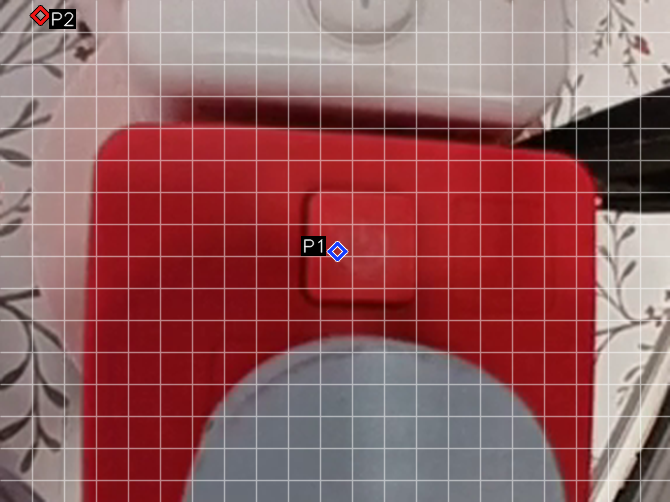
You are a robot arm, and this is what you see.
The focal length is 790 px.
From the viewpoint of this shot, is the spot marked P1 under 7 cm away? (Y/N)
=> N
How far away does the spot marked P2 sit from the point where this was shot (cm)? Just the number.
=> 17.0
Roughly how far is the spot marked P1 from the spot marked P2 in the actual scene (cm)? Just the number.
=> 12.2
